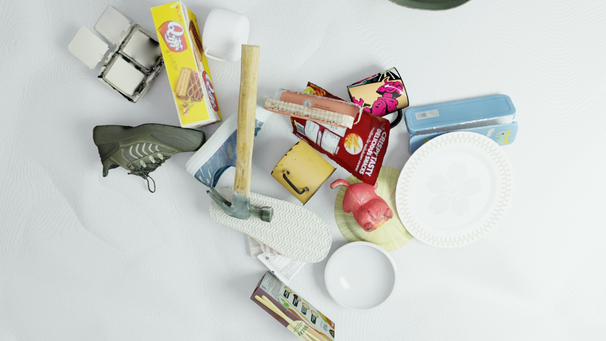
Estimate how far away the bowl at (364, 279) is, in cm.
90.4
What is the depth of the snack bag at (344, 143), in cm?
83.1
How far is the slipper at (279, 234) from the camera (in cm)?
88.9
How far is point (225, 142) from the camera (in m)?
0.842
